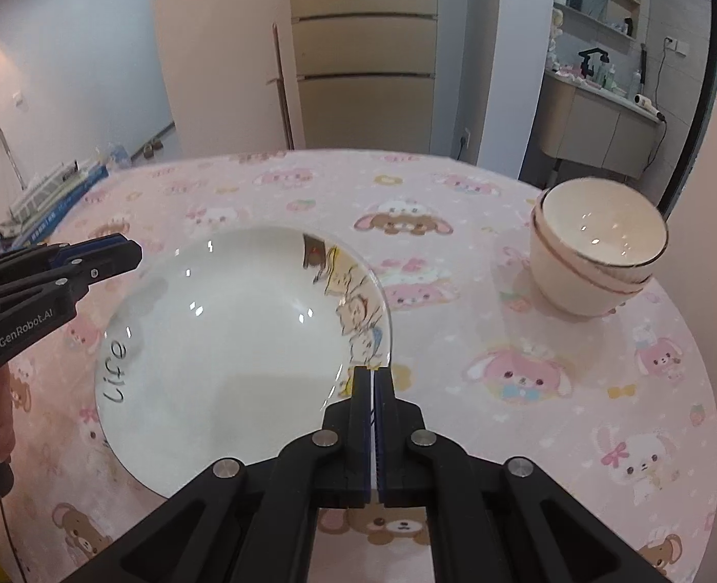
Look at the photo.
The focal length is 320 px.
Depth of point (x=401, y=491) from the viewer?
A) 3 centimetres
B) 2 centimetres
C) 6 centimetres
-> C)
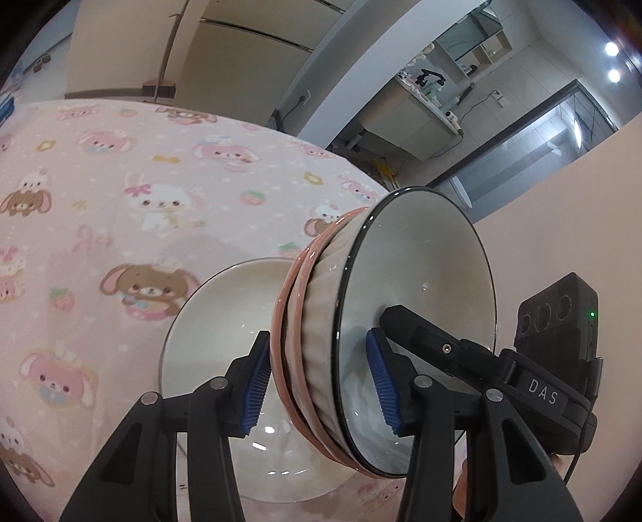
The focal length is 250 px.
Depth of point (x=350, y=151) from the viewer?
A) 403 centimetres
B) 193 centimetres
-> B)
